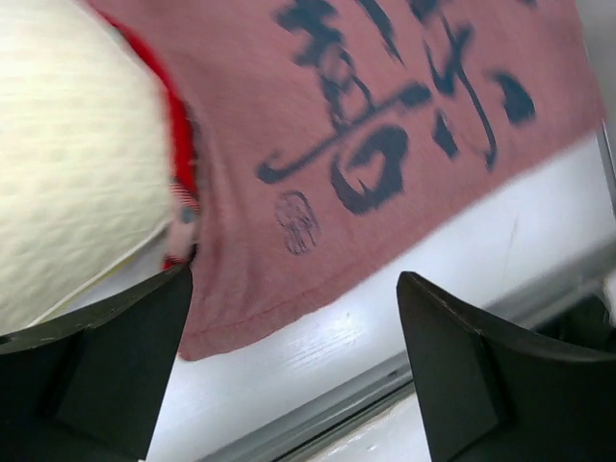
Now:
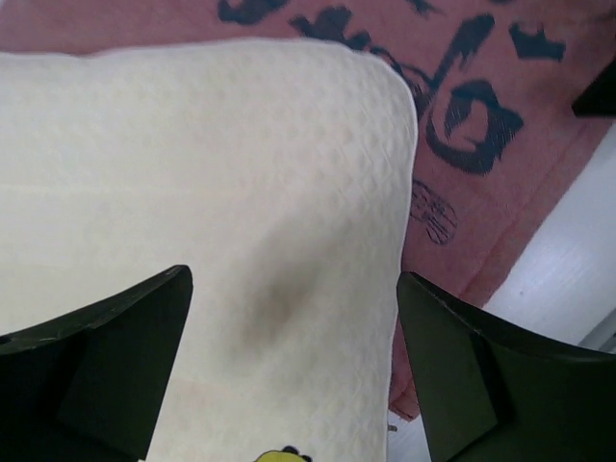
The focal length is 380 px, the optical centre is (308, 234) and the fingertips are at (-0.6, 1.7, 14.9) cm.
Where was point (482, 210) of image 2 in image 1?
[341, 241]
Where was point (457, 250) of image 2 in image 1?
[306, 263]
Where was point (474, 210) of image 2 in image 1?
[335, 238]
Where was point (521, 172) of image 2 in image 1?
[381, 225]
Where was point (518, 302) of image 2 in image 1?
[343, 320]
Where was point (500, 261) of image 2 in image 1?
[336, 285]
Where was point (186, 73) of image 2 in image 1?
out of view
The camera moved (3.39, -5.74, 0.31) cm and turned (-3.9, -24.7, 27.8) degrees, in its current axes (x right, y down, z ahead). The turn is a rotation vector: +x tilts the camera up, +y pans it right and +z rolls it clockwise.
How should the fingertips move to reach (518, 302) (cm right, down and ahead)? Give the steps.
Match in image 1: (343, 320)
Lens distortion: small
With the camera's turn undone = (343, 320) rotated by (3.9, 24.7, -27.8) degrees = (557, 232)
Parallax in y = 232 − 302 = -70 px
Pixels from centre = 232 − 234 = -2 px
Depth = (focal length × move down − pixels from centre × move ahead) ÷ parallax = (380 × (-5.74) − (-2) × 0.31) ÷ (-70) = (-2181.2 − (-0.62)) ÷ (-70) = -2180.58 ÷ (-70) = 31.2 cm
Right of the camera ≈ 17.5 cm
Down from the camera ≈ 5.7 cm
From the fingertips = (right, down, depth) − fingertips = (17.5, 5.7, 31.2) − (-0.6, 1.7, 14.9) = (18.1, 4.0, 16.3) cm
Between the fingers? no
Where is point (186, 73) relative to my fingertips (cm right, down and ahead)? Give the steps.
Match in image 1: out of view, so can't triangulate
Depth by eye ≈ 26.0 cm
Right of the camera = (x − centre x) × depth ÷ focal length = (186 − 308) × 26.0 ÷ 380 = -8.3 cm
Down from the camera = (y − centre y) × depth ÷ focal length = (73 − 234) × 26.0 ÷ 380 = -11.0 cm
From the fingertips = (right, down, depth) − fingertips = (-8.3, -11.0, 26.0) − (-0.6, 1.7, 14.9) = (-7.7, -12.7, 11.1) cm
Between the fingers? no
